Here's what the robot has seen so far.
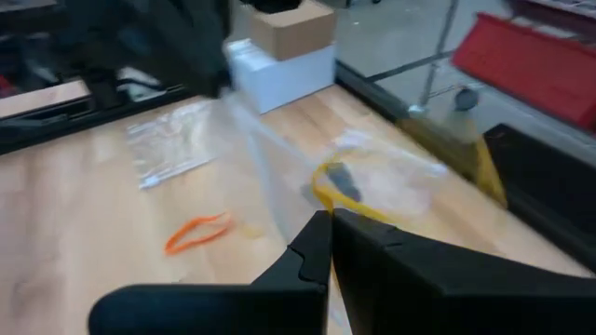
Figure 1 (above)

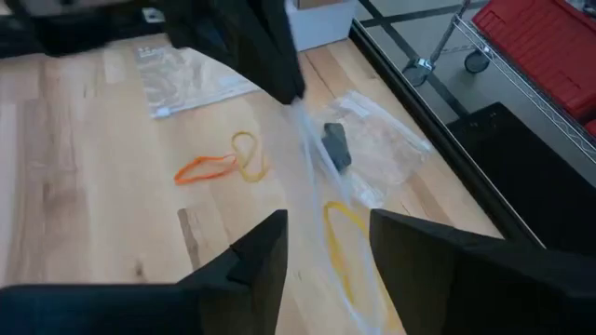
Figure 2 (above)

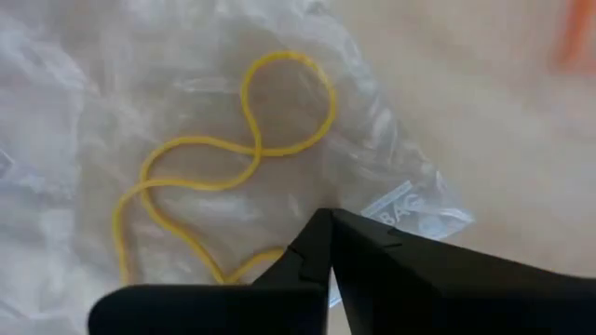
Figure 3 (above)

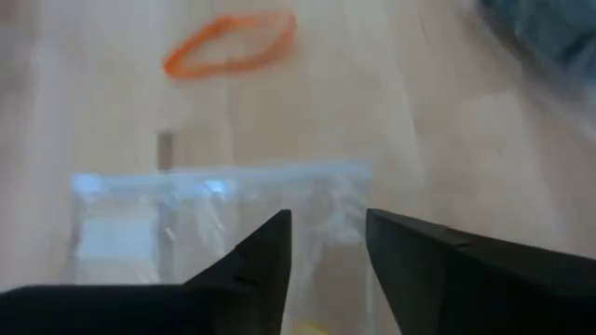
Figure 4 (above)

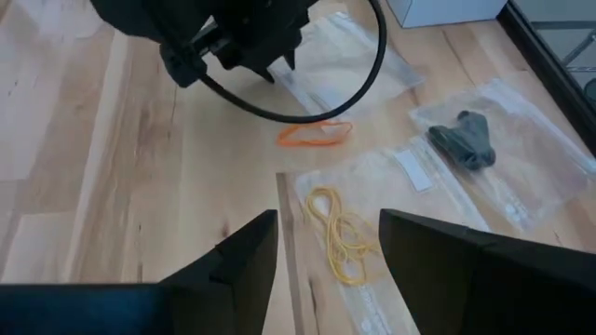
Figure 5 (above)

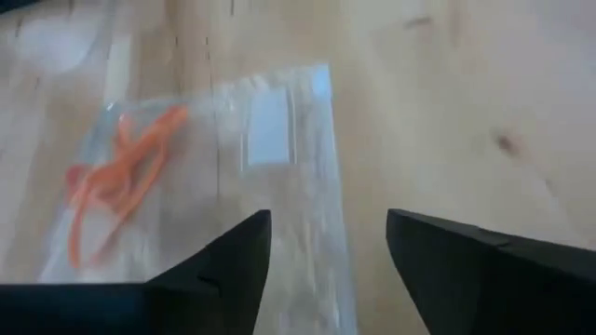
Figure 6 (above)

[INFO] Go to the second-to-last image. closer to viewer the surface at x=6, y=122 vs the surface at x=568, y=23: surface at x=6, y=122
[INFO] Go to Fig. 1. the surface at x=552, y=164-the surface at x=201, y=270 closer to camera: surface at x=201, y=270
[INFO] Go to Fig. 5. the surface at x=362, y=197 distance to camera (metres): 0.29
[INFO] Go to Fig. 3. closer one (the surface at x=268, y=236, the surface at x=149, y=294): surface at x=149, y=294
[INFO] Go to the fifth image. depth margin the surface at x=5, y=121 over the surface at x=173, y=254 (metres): 0.05
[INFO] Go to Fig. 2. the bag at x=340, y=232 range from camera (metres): 0.36
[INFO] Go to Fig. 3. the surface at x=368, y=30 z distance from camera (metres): 0.08
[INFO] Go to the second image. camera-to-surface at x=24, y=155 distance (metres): 0.36
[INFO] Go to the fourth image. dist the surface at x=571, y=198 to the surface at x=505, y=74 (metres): 0.06
